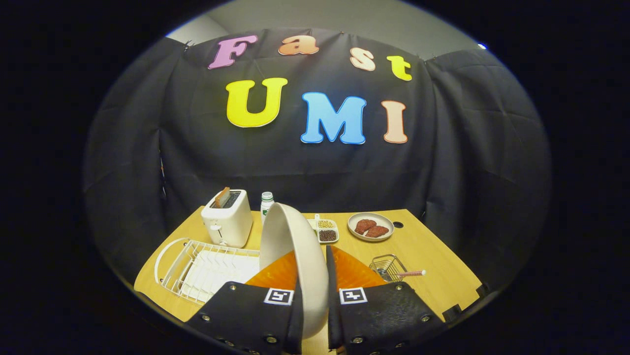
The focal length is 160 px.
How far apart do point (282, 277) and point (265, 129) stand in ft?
2.543

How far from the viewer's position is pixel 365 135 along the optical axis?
81.1 cm

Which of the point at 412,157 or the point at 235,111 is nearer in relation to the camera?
the point at 235,111

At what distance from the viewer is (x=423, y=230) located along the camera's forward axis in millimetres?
559

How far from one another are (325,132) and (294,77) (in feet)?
1.289

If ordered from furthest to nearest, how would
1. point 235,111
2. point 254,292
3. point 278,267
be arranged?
point 235,111 → point 278,267 → point 254,292

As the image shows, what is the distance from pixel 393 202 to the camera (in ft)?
3.109

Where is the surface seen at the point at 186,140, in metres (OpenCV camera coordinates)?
(-0.746, -0.280, 0.639)

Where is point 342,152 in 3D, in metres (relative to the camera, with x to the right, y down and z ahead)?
(0.122, -0.188, 0.815)

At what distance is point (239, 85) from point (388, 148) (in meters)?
0.923

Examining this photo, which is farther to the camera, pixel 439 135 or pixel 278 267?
pixel 439 135

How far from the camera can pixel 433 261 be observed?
361 millimetres

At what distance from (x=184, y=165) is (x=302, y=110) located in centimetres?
76.4

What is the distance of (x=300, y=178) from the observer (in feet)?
2.691

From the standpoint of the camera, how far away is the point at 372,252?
1.522 ft

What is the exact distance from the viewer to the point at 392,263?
37.1 cm

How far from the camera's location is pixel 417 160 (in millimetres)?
897

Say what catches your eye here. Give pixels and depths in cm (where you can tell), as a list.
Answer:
- pale pink handle (411, 273)
- round cream-white ceramic plate (312, 269): 9.0 cm
- light wooden tabletop (433, 256): 38.6 cm
